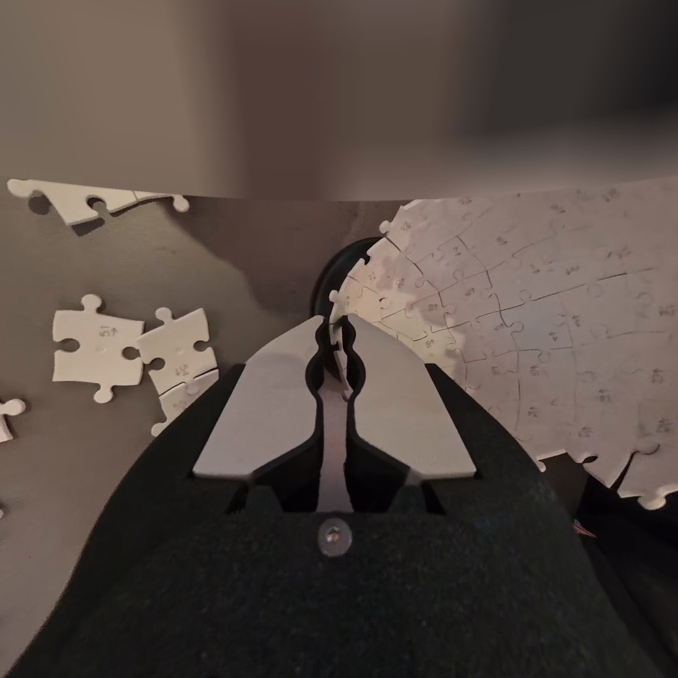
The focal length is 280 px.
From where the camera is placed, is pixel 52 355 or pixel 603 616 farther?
pixel 52 355

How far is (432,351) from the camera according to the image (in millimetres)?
178

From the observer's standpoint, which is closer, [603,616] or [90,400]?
[603,616]

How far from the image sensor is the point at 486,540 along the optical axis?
4.9 cm

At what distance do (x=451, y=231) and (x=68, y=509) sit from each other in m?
0.201

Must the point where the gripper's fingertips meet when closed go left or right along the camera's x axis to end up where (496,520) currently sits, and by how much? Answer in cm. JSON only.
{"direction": "right", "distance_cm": 3.2}

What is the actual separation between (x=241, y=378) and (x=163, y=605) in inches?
2.14

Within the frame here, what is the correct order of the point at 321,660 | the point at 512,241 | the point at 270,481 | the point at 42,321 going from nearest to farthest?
the point at 321,660 < the point at 270,481 < the point at 42,321 < the point at 512,241

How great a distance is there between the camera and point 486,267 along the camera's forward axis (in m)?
0.145

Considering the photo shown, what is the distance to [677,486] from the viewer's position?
0.080 m

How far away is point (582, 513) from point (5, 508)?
470 millimetres

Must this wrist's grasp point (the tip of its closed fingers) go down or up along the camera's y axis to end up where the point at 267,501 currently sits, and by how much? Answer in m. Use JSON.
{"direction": "down", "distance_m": 0.042}

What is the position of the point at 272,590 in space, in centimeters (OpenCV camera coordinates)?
(-1.0, 3.8, 4.3)

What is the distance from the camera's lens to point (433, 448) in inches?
2.68

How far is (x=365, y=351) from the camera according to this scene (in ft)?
0.330

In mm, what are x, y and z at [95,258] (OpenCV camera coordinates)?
(-94, -31, 109)

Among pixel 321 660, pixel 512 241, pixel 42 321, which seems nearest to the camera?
pixel 321 660

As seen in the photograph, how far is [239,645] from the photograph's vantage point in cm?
3.8

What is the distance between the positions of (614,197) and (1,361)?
21.9 centimetres

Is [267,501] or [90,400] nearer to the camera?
[267,501]

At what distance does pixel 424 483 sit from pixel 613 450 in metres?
0.094

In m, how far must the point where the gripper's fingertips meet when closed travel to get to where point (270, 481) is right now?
0.090

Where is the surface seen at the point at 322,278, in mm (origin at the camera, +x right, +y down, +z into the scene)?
(-9, -32, 151)

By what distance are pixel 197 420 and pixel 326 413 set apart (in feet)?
0.315

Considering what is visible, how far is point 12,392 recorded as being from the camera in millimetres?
103

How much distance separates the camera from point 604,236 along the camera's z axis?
10.6cm

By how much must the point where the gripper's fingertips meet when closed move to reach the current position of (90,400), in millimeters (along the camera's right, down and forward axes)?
(-98, 34, -29)
